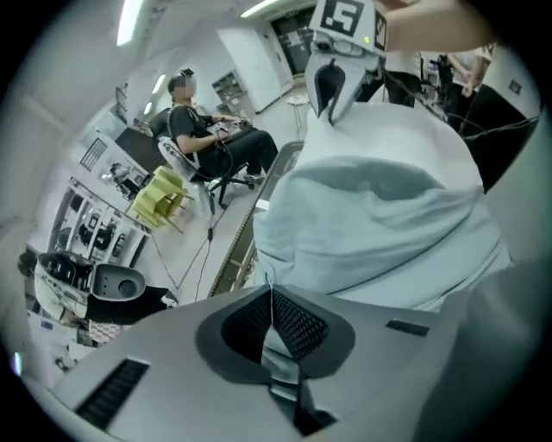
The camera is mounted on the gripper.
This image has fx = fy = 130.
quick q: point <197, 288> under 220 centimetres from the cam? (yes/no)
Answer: yes
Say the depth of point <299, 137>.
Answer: 159.7 centimetres
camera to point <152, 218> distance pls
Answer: 114.0 centimetres
